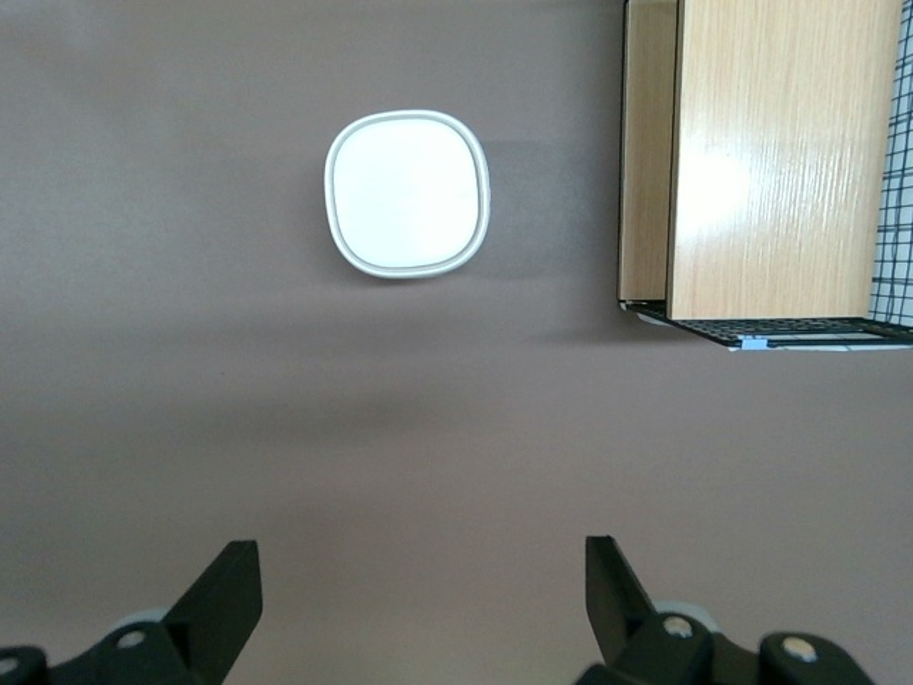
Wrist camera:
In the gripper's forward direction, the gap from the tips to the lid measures 302 mm.
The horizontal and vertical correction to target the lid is 36 mm left and 152 mm up.
